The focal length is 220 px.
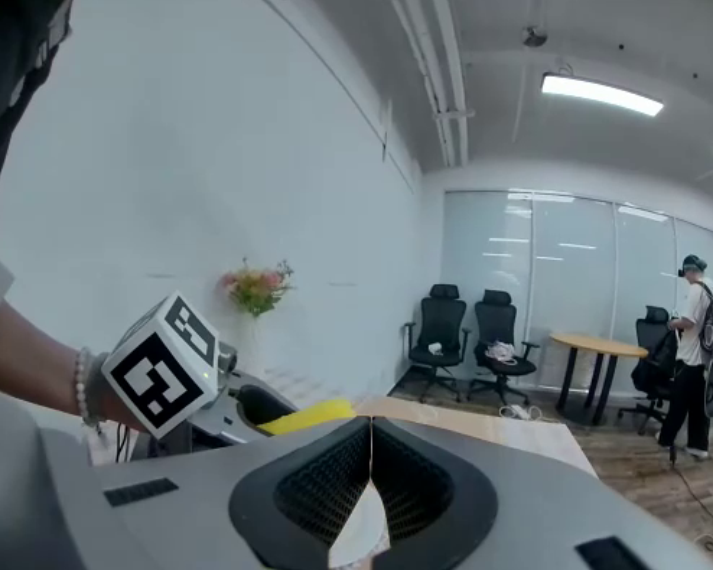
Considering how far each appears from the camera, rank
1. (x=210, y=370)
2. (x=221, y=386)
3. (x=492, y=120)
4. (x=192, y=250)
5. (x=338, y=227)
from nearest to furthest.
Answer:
(x=210, y=370) → (x=221, y=386) → (x=192, y=250) → (x=338, y=227) → (x=492, y=120)

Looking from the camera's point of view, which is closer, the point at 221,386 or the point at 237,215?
the point at 221,386

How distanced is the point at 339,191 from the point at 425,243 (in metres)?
1.755

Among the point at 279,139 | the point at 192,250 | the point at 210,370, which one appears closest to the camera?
the point at 210,370

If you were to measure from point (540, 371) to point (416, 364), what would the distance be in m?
1.562

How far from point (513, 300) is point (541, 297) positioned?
350 mm

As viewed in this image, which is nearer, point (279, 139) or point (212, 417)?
point (212, 417)

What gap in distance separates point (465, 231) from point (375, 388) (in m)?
2.047

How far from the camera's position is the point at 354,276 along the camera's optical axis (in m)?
1.263

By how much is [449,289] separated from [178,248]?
7.900 feet

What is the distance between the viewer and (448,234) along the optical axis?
250.9 cm

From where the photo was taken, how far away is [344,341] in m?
1.191

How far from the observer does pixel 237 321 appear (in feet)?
2.070

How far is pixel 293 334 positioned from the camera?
2.777 ft

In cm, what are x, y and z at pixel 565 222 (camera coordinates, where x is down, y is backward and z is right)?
(-79.3, -188.6, 239.8)

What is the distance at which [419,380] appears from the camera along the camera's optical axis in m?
2.275

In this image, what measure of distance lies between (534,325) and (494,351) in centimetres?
70.1

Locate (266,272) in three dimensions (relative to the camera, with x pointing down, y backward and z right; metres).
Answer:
(-0.037, -0.578, -0.244)

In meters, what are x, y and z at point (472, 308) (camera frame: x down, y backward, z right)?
(0.257, -2.350, 1.366)

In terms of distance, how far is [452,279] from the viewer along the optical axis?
97.40 inches

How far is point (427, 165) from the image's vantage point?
258.7 cm

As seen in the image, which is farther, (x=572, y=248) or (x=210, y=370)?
(x=572, y=248)

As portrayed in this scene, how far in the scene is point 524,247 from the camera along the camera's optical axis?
211.1cm
